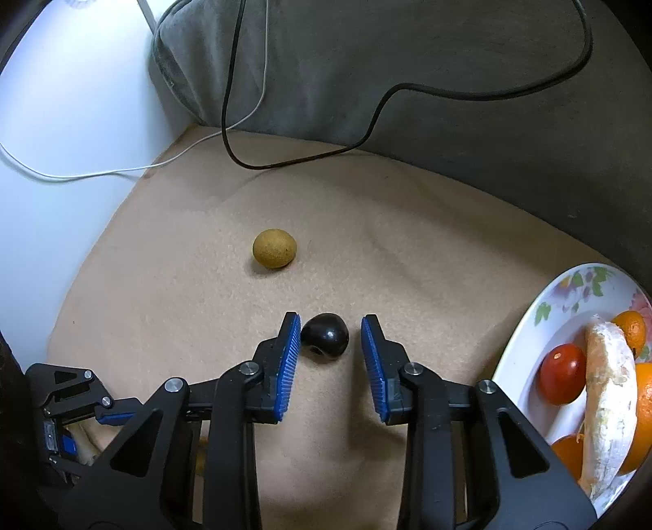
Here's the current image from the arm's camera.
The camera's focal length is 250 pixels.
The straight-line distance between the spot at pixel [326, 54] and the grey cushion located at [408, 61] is 6.1 cm.
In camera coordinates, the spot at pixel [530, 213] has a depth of 14.0 cm.
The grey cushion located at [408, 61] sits 11.2 cm from the camera.
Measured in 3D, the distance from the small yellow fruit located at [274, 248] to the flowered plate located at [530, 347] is 14.7 cm.
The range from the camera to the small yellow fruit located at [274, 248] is 14.7 cm.
